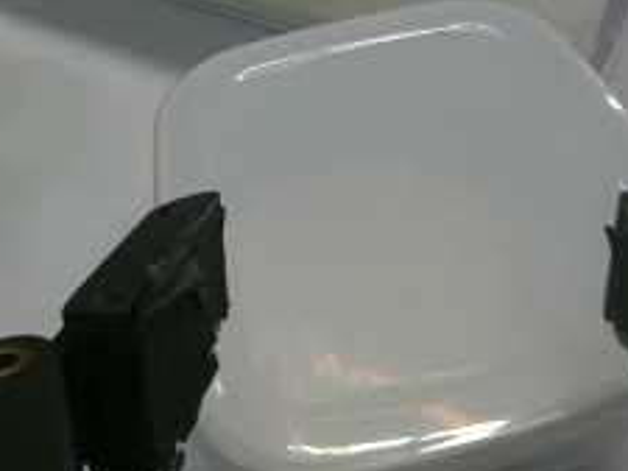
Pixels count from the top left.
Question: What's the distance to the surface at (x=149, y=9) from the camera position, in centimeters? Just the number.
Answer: 30.9

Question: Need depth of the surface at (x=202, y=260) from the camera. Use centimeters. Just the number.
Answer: 9.1

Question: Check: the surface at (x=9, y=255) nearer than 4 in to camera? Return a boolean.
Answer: False

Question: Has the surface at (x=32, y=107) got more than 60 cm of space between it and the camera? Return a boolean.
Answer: False

